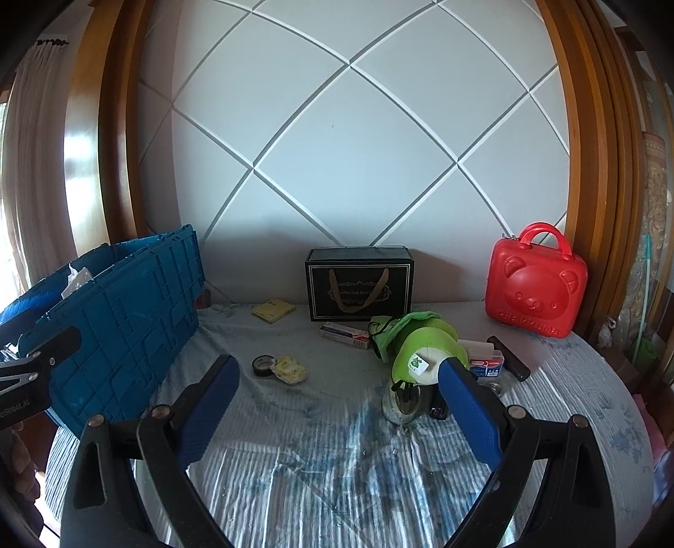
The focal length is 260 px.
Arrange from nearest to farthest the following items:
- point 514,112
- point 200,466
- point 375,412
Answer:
point 200,466 < point 375,412 < point 514,112

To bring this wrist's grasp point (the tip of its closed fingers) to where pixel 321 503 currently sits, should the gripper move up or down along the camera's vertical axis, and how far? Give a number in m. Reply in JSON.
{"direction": "down", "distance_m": 0.277}

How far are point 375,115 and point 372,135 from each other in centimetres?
6.3

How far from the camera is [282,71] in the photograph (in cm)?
54.6

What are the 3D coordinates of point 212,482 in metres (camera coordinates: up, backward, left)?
(-0.315, -0.290, 0.200)

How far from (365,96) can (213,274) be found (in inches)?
29.51

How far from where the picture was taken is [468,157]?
2.040ft

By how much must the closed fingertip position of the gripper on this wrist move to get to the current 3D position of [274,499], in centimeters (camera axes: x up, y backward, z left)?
(-27.8, -14.7, 9.4)

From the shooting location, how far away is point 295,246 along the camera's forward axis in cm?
77.4

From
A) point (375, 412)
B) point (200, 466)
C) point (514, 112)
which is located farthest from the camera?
point (514, 112)

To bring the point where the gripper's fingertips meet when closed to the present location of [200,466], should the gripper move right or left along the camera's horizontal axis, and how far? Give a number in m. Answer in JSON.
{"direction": "left", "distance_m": 0.233}

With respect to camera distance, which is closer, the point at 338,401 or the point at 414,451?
the point at 414,451

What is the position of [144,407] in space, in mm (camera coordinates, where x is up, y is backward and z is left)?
(-261, -393, 412)

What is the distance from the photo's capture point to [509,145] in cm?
58.1

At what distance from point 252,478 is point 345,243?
644 millimetres

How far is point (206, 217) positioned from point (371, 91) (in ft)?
2.09

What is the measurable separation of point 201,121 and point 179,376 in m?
0.75

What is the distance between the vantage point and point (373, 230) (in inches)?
29.19

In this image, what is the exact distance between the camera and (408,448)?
0.35m

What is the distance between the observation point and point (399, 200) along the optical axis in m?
0.70

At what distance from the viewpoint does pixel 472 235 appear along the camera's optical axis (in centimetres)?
71.9

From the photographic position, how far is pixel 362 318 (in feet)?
2.31

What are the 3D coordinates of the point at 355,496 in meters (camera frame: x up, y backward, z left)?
(-0.307, -0.283, -0.026)

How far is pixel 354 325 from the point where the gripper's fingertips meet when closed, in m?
0.58

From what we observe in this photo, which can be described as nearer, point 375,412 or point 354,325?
point 375,412

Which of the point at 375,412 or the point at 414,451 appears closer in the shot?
the point at 414,451

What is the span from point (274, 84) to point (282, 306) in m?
0.69
